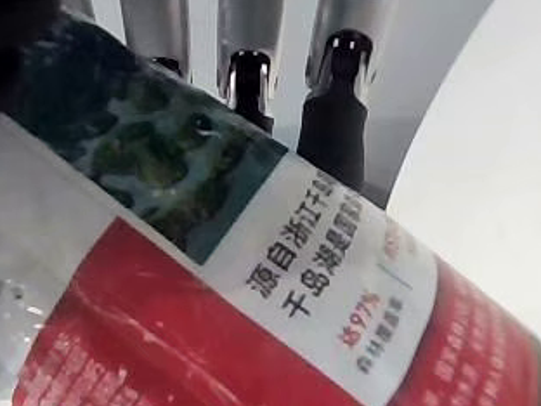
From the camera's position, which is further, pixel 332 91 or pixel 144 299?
pixel 332 91

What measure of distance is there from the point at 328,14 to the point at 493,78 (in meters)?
0.308

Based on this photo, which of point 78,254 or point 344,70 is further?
point 344,70

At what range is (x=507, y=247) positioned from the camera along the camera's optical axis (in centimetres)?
32.7

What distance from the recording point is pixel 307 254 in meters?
0.082

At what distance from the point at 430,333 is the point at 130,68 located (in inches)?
2.55

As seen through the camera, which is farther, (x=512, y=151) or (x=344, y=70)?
(x=512, y=151)

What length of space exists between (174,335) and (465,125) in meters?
0.373

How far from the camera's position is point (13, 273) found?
71 millimetres

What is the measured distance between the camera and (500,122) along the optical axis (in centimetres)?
36.7

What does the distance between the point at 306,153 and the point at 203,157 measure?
52mm

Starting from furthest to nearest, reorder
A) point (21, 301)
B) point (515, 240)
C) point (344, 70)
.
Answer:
1. point (515, 240)
2. point (344, 70)
3. point (21, 301)

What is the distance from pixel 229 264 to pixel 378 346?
0.024 metres

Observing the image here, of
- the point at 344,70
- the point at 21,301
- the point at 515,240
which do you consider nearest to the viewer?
the point at 21,301

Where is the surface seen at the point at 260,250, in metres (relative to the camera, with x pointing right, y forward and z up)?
(-0.002, 0.080, -0.007)

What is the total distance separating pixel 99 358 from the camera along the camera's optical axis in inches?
2.79

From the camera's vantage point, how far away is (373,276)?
8.4cm

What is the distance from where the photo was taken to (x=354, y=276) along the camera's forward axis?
8.3 cm

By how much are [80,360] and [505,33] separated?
401 millimetres

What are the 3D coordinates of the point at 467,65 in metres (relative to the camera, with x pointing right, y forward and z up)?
(0.149, 0.433, 0.106)

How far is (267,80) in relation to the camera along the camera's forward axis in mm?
140

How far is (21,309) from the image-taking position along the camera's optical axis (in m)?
0.071

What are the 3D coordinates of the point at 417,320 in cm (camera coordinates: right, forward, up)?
(2.1, 8.3, -1.8)
